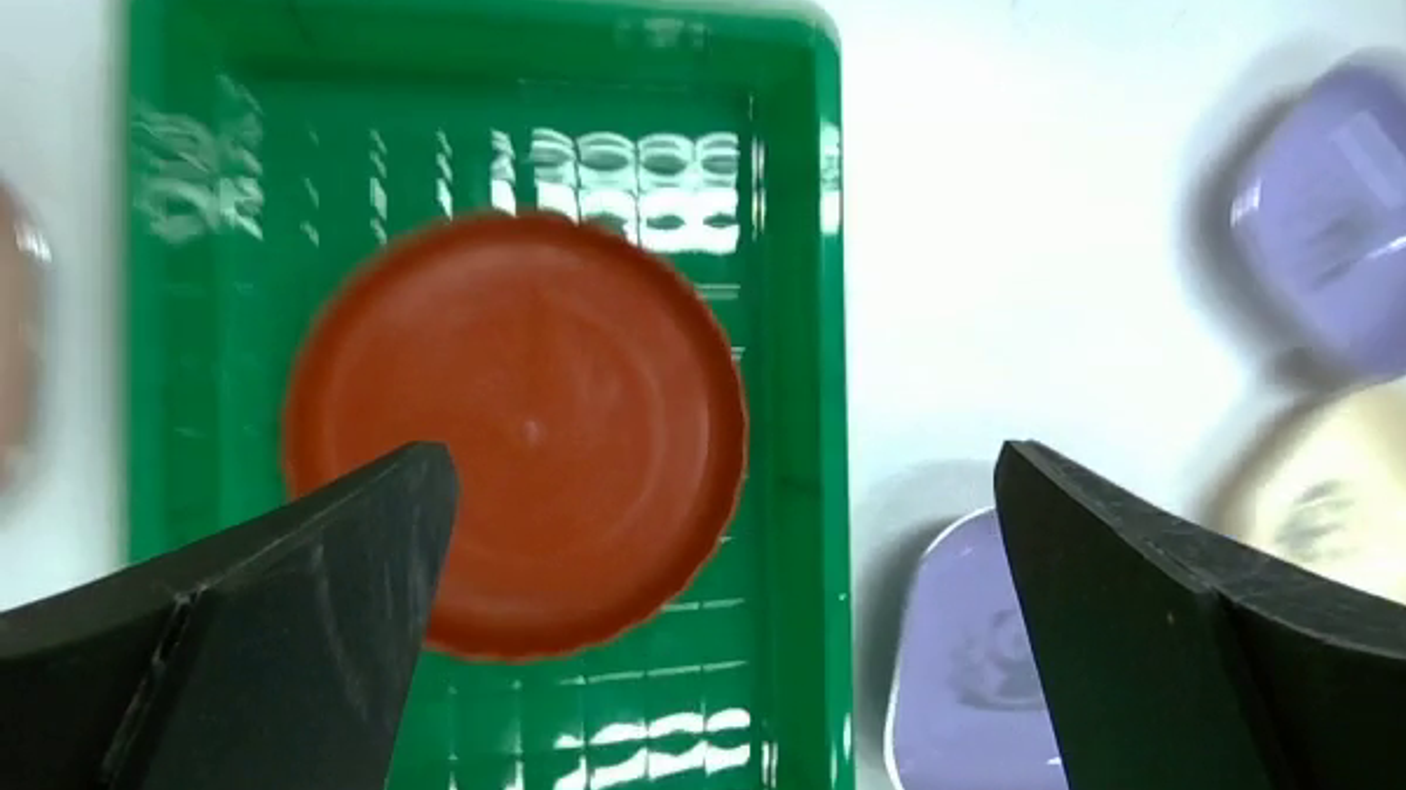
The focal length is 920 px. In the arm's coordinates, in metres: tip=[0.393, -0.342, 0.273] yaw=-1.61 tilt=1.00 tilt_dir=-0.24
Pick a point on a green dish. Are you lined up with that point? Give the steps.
Green dish: pixel (315, 113)
Going straight down, the gripper lands at: (571, 443)
Offset right in the image ≈ -0.102 m
Offset up in the image ≈ 0.133 m
Image right, in the arm's axes = (cos(yaw), sin(yaw)) = (cos(-1.61), sin(-1.61)) = (-0.039, -0.999)
Image up, in the arm's axes = (-sin(yaw), cos(yaw)) = (0.999, -0.039)
Move = offset right × image right + offset up × image up = -0.102 × (-0.039, -0.999) + 0.133 × (0.999, -0.039) = (0.137, 0.097) m
Target = tip + move = (0.393, -0.342) + (0.137, 0.097) = (0.530, -0.245) m
Distance to move = √(0.137² + 0.097²) = 0.168 m
Lined up (within 0.02 m)? 0.168 ≥ 0.02, so no
